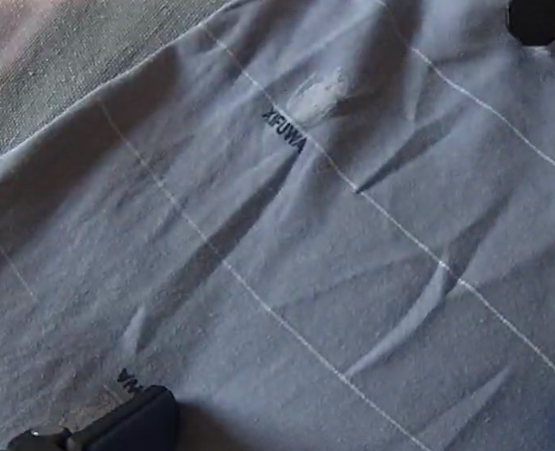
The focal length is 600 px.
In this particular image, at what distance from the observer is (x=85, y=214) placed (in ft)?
0.556

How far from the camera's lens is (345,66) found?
0.184m

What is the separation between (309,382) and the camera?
0.479 feet

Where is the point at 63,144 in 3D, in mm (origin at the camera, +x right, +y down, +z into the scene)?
(-67, -25, 176)

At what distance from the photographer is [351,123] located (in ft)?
0.577

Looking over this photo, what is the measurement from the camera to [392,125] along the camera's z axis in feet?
0.574

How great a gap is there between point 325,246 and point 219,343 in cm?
3.8

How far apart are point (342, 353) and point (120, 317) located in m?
0.060

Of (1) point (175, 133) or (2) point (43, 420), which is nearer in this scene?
(2) point (43, 420)

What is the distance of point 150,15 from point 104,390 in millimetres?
128

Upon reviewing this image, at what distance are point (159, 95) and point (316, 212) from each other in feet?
0.213

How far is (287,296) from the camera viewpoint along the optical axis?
6.11 inches

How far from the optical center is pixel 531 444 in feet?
0.439

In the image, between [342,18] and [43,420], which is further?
[342,18]

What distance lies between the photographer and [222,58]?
7.46 inches

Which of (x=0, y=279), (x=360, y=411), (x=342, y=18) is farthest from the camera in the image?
(x=342, y=18)

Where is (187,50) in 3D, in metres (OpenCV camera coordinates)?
(-0.031, -0.057, 0.191)

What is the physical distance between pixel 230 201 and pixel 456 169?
0.214 ft

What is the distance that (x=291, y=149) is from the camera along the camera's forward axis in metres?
0.174

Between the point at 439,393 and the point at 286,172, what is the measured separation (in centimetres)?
7.4

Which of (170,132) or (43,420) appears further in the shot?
(170,132)

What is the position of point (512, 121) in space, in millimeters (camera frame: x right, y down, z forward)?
(72, -33, 173)

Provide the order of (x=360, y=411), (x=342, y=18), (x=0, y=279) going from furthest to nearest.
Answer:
(x=342, y=18)
(x=0, y=279)
(x=360, y=411)
